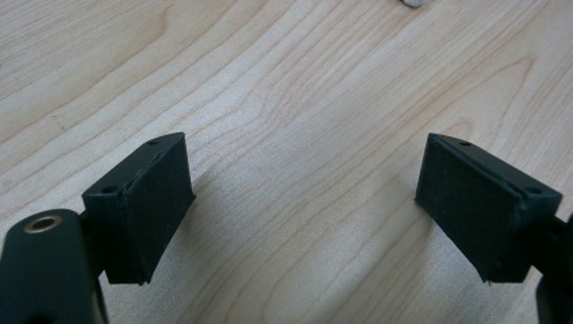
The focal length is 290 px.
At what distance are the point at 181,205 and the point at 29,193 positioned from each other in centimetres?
5.9

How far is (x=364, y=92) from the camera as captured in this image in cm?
11.7

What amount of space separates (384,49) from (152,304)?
5.11 inches

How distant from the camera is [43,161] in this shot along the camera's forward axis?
104mm

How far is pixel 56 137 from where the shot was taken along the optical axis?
10.8 cm

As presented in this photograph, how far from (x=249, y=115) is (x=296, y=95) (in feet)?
0.068

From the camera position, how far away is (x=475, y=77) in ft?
0.396

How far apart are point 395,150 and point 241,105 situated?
0.060 meters

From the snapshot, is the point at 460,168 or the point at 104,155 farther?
the point at 104,155

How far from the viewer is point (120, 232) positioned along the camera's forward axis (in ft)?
0.200

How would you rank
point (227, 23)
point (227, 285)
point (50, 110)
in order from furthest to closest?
point (227, 23), point (50, 110), point (227, 285)

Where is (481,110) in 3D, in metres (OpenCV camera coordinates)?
(0.077, -0.020, 0.114)

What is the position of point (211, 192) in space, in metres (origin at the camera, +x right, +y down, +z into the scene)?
(-0.025, 0.011, 0.099)

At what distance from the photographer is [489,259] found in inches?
2.57

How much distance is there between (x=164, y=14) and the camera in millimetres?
135

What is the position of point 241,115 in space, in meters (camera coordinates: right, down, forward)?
(-0.017, -0.018, 0.112)

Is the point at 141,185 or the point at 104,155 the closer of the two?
the point at 141,185

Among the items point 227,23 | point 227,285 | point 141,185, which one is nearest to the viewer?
point 141,185

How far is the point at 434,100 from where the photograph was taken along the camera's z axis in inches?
4.57

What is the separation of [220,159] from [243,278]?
4.1cm

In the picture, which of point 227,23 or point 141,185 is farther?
point 227,23

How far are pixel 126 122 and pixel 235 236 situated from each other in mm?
62

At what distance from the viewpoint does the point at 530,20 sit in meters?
0.135
